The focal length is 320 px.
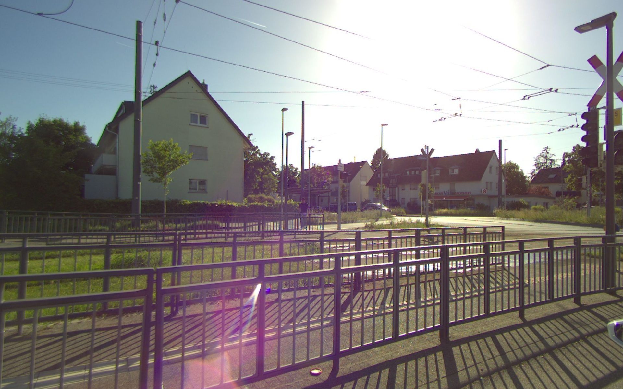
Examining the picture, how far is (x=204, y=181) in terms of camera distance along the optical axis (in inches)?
1099

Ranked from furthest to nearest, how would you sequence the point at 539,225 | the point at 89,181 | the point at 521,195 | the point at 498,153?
1. the point at 521,195
2. the point at 498,153
3. the point at 89,181
4. the point at 539,225

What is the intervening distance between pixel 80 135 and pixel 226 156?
1865cm

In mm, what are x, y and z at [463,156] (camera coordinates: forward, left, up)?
(60015, -28034, 7287)

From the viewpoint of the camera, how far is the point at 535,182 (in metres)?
79.3

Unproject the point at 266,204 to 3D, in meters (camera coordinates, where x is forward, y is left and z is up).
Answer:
(25.32, 3.75, -0.55)

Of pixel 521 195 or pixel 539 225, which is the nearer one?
pixel 539 225

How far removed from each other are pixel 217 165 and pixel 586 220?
91.8ft

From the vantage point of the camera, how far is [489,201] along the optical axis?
55.6 metres

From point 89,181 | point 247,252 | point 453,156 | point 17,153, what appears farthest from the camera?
point 453,156

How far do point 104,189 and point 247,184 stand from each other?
27.4 meters

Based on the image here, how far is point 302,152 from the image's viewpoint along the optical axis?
101 feet

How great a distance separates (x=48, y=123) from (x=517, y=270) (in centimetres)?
4223

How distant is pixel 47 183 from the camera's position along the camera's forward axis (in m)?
17.8

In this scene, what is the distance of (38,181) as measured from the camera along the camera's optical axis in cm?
1755

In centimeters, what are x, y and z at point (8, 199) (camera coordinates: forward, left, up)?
(1690, 1617, -13)

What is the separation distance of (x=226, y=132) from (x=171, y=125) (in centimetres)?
477

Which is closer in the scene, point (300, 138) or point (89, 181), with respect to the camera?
point (89, 181)

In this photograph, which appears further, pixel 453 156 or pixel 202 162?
pixel 453 156

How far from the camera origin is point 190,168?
1070 inches

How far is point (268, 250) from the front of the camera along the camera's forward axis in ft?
28.4

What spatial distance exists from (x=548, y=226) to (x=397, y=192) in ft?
160

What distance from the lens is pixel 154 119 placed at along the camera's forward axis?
25451 mm
